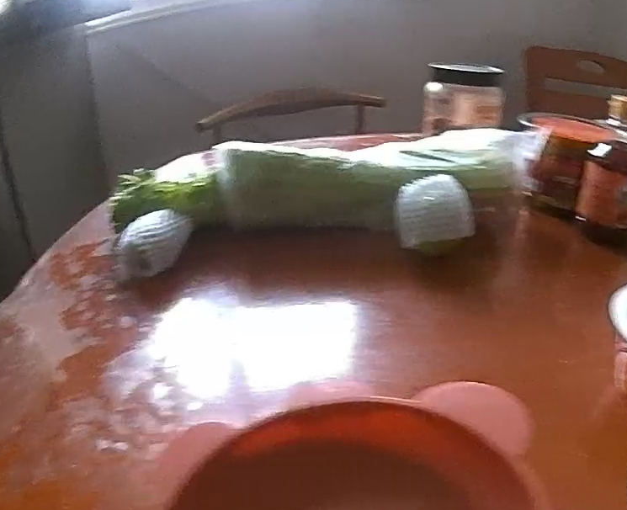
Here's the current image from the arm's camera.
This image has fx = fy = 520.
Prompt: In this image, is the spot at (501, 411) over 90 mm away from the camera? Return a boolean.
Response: true

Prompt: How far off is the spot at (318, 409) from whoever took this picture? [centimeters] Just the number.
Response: 21.0

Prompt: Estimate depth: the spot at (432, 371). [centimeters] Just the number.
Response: 31.7

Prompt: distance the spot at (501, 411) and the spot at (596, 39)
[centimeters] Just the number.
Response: 165.7

